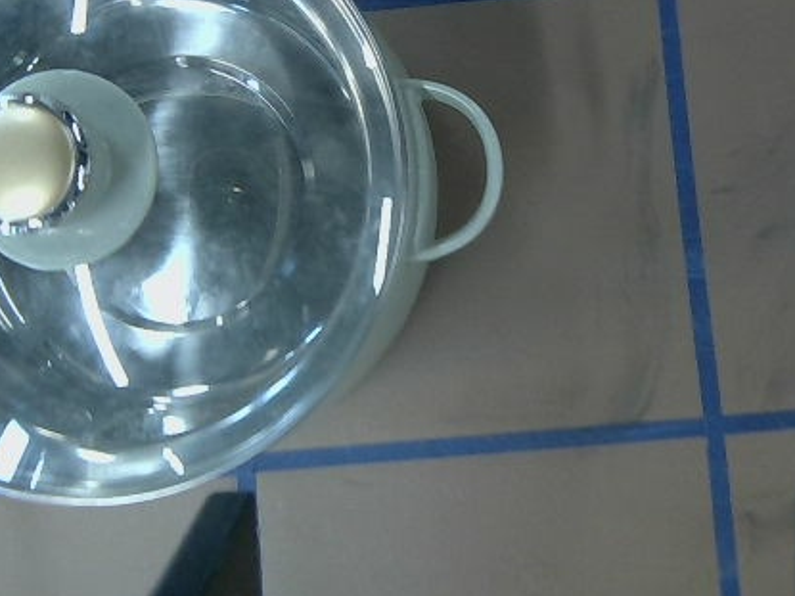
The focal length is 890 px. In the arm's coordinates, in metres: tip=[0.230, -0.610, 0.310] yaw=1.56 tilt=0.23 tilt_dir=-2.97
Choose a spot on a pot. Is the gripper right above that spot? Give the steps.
Pot: pixel (136, 167)
Where the gripper would land: (507, 363)
Error right in the image ≈ -0.129 m
Error up in the image ≈ 0.083 m
Image right, in the arm's axes = (cos(yaw), sin(yaw)) = (cos(1.56), sin(1.56)) = (0.011, 1.000)
Image up, in the arm's axes = (-sin(yaw), cos(yaw)) = (-1.000, 0.011)
Move = error right * image right + error up * image up = -0.129 * (0.011, 1.000) + 0.083 * (-1.000, 0.011) = (-0.084, -0.128) m
Target = tip + move = (0.230, -0.610) + (-0.084, -0.128) = (0.146, -0.738) m
Distance to move = sqrt((-0.084)^2 + (-0.128)^2) = 0.153 m
Lined up (within 0.02 m)? 0.153 >= 0.02, so no
